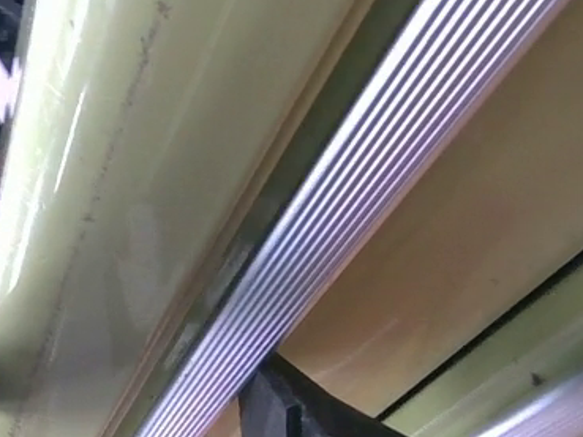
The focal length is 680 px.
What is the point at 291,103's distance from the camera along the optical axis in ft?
0.284

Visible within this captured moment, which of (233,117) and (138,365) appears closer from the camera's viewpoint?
(233,117)

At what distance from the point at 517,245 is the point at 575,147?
0.021 m

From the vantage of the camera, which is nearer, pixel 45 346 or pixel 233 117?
pixel 233 117

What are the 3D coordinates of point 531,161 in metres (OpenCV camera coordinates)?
(0.036, -0.008, 0.116)

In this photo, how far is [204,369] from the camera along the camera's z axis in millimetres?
121

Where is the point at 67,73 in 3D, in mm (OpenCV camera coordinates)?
(-28, -19, 83)

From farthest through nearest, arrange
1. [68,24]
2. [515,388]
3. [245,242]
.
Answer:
1. [515,388]
2. [245,242]
3. [68,24]

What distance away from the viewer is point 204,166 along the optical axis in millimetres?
91

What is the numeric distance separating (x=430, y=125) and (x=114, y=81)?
0.039 meters

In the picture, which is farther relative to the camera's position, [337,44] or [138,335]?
[138,335]

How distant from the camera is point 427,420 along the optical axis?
15.0cm

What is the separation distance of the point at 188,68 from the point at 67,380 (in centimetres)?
6.9

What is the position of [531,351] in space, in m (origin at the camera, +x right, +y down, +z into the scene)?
(0.042, 0.024, 0.135)

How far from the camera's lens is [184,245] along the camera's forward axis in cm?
10.0

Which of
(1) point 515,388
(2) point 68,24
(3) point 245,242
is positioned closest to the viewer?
(2) point 68,24

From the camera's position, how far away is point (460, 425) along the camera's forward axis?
5.71 inches

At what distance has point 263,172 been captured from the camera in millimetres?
95

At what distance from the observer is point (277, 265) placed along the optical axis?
0.341 feet

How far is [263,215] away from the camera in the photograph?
100mm

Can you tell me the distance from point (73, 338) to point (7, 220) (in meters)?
0.024

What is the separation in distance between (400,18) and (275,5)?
1.4 cm

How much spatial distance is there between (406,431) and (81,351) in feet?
0.251
